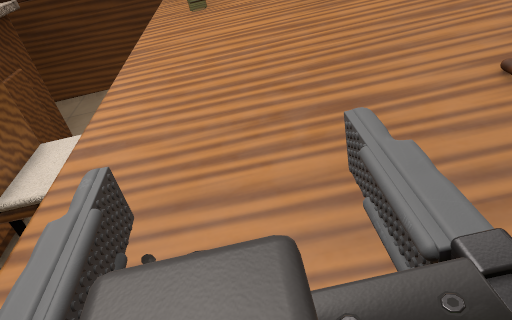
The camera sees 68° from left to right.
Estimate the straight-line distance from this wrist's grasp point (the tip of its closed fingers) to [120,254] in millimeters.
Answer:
55

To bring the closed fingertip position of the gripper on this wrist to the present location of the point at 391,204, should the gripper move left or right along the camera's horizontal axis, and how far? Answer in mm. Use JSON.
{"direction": "right", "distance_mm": 47}

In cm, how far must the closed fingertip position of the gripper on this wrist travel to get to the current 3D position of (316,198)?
32.1

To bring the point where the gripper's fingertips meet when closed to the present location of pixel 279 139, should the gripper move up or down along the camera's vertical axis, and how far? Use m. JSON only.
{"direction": "up", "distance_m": 0.035}

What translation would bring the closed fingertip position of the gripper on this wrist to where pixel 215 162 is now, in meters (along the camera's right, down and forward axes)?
(-0.052, 0.001, 0.422)

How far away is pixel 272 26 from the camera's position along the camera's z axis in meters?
1.155

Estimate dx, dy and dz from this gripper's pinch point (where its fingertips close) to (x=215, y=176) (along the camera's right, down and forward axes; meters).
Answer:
(-0.049, 0.021, 0.391)

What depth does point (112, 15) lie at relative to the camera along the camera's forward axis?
123.60 inches

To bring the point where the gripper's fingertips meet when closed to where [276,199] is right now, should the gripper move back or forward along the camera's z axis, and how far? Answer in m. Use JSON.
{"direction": "forward", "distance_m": 0.321}

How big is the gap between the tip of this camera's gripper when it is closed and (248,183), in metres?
0.362

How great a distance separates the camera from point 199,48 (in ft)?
3.673

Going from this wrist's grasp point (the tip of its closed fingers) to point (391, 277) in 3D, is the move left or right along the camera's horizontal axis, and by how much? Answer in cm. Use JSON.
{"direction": "right", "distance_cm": 3.5}

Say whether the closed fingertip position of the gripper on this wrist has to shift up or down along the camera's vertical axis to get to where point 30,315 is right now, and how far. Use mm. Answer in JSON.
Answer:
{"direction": "down", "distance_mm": 36}

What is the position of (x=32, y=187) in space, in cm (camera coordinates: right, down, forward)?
(-71.4, 8.8, 121.5)

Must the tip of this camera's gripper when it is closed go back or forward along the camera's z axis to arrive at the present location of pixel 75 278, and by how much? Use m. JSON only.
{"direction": "back", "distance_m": 0.052}

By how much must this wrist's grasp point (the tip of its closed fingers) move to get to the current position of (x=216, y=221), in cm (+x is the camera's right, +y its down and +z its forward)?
(-3.9, 7.3, 30.9)

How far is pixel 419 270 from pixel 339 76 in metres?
0.716

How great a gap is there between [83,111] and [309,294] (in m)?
3.432

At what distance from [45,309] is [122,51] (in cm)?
353.0

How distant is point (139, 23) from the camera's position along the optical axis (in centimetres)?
319.3
